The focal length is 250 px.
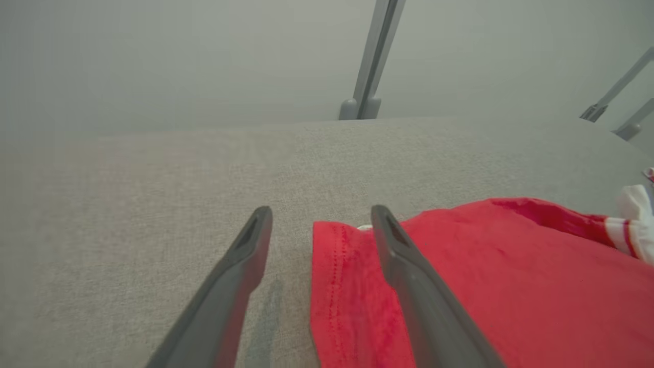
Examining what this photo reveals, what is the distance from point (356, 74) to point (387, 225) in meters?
0.56

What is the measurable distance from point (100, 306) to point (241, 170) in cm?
14.0

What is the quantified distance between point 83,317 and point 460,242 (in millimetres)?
249

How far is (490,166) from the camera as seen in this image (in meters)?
0.29

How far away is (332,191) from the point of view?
0.23 meters

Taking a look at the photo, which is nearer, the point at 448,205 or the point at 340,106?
the point at 448,205

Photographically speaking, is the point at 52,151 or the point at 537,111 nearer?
the point at 52,151

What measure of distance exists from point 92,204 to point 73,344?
10.8 centimetres

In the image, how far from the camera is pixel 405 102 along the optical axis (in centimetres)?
68.2

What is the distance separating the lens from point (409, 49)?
56.6 centimetres

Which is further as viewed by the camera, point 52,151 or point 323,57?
point 323,57

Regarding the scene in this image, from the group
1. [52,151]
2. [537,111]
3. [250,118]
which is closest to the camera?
[52,151]

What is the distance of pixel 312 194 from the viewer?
22.1 cm

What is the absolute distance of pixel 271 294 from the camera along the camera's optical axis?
158 millimetres

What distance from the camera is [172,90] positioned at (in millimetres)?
473

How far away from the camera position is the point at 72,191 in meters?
0.20

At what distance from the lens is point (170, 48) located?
1.381ft

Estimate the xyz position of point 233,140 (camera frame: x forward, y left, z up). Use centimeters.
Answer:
(27.0, 10.2, 5.9)

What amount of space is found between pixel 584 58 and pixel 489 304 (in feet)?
3.35

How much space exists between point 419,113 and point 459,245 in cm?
62.0

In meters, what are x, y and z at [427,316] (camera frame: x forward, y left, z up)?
(0.062, -0.025, -0.030)

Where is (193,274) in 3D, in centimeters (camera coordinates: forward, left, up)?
(16.0, 8.6, -5.1)

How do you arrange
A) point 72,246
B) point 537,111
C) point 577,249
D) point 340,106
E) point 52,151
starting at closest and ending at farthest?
point 72,246
point 577,249
point 52,151
point 340,106
point 537,111
